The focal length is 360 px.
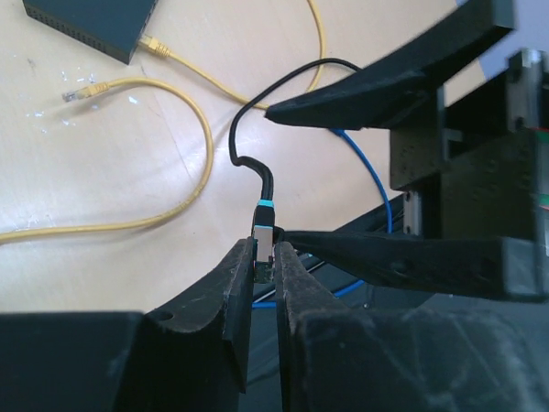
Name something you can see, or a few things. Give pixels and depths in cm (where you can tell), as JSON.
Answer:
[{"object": "plug", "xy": [263, 225], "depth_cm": 15.0}, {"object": "black cable", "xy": [250, 162]}]

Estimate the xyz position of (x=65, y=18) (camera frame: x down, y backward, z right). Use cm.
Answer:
(-17.9, -34.4, -20.0)

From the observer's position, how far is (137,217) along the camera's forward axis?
370 millimetres

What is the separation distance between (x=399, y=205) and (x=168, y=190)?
331mm

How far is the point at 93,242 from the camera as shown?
0.35 meters

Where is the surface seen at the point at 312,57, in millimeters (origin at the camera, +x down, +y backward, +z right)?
(-207, -498, 52)

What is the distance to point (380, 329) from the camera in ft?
0.11

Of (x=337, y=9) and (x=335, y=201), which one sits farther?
(x=337, y=9)

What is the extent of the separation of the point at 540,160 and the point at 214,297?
118mm

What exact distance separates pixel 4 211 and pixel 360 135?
42.9cm

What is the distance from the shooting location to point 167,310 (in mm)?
78

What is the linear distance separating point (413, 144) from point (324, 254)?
7.9cm

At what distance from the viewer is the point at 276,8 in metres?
0.48

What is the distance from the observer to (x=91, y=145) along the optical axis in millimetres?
361

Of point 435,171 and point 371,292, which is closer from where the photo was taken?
point 435,171

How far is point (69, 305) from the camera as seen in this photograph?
33.4 cm

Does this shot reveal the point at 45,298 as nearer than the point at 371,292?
Yes

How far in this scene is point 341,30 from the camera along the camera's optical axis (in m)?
0.53
